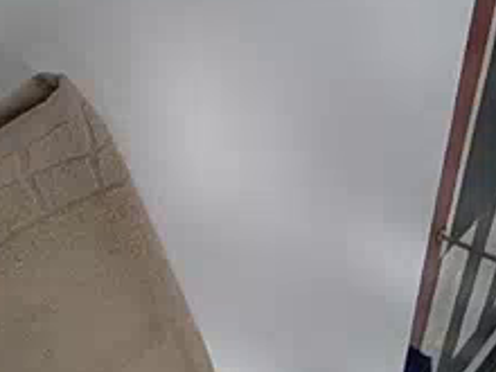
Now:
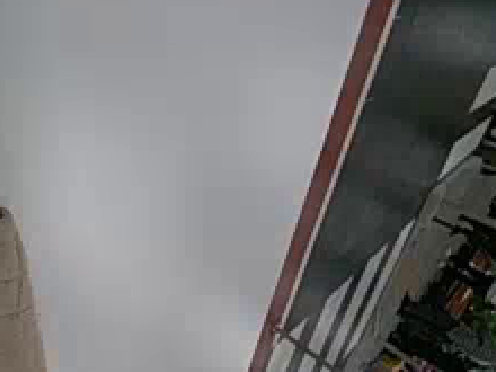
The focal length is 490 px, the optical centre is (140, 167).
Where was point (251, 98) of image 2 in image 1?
out of view
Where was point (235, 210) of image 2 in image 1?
[384, 41]
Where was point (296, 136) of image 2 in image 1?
out of view
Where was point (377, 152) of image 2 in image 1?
out of view
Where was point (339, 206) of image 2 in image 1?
out of view
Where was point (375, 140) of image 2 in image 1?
out of view
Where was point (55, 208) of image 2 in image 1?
[166, 36]
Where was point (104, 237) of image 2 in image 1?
[232, 76]
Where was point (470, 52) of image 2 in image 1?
out of view
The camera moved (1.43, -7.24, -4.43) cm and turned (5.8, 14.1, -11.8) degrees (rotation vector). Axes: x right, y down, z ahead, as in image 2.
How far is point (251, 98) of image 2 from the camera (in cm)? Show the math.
In image 1: out of view, so can't triangulate
Depth ≈ 42.1 cm
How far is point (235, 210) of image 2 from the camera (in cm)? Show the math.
In image 1: (384, 41)
Lens distortion: small
With the camera's turn undone = (384, 41) rotated by (-5.8, -14.1, 11.8) degrees = (259, 136)
Shift in y = 136 - 210 = -74 px
Pixels from centre = 136 - 167 = -31 px
Depth = (focal length × move down - pixels from centre × move ahead) / shift = (490 × (-7.24) - (-31) × (-4.43)) / (-74) = (-3547.6 - 137.33) / (-74) = -3684.93 / (-74) = 49.8 cm
